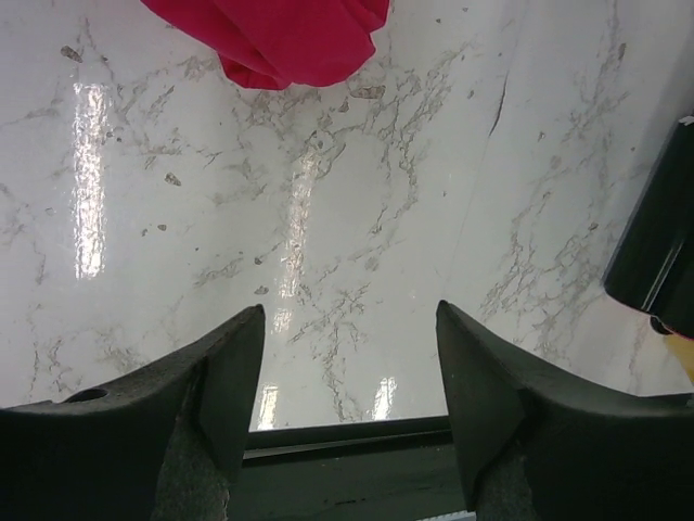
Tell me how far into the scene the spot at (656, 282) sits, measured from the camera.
about 42.1 cm
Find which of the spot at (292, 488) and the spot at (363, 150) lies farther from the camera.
the spot at (292, 488)
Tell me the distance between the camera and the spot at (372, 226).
about 34.5 cm
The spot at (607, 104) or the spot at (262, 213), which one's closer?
the spot at (262, 213)
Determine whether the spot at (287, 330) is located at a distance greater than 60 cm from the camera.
no
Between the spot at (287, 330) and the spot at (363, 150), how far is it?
about 15.7 cm
